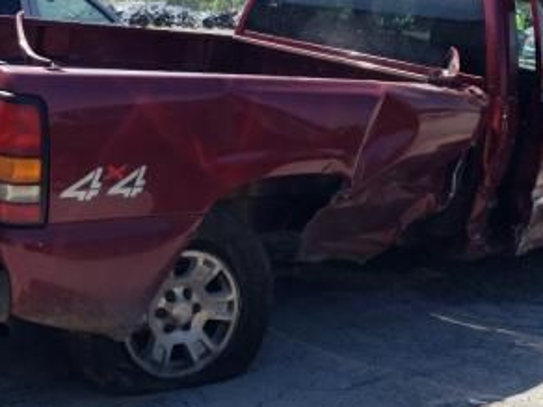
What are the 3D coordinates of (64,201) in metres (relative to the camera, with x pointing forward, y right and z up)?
(3.44, -0.71, 0.01)

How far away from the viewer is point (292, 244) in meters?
4.67

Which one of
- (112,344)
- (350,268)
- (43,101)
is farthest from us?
(350,268)

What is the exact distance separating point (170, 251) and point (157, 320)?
1.44 feet

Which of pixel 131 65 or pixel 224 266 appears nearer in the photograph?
pixel 224 266

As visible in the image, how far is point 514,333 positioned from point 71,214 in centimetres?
298

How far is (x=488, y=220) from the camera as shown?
574 centimetres

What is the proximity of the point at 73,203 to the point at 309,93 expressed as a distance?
3.90 feet

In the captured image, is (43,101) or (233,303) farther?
(233,303)

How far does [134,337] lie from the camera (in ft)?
13.4

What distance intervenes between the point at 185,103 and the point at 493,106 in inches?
88.9

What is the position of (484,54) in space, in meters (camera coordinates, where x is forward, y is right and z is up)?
(5.43, 1.13, 0.80)

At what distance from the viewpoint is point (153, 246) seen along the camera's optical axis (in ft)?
12.2

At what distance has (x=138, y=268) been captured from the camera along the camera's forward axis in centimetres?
369

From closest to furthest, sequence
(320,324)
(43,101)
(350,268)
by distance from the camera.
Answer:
(43,101)
(320,324)
(350,268)

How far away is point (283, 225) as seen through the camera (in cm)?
471

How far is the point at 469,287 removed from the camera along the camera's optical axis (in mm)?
6498

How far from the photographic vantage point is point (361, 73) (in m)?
5.66

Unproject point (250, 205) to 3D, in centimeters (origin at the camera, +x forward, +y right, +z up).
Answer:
(457, -10, -1)

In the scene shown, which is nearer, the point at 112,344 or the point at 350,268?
the point at 112,344

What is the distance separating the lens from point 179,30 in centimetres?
627

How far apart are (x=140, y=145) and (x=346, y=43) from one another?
106 inches

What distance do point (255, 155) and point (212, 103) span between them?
0.33 m
